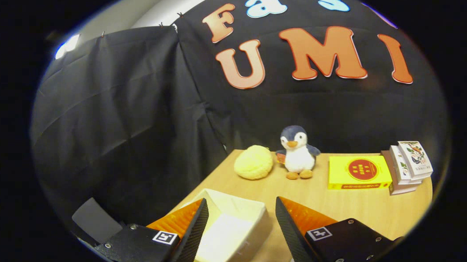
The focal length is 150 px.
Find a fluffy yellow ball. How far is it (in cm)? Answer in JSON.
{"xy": [253, 162], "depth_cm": 54.1}
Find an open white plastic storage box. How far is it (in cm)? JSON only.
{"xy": [234, 232], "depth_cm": 35.8}
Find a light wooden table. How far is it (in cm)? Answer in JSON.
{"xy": [349, 210], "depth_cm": 29.6}
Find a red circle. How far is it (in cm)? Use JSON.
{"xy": [359, 172], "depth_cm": 37.6}
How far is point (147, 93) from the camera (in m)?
0.791
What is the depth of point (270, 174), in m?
0.588
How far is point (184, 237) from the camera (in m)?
0.073
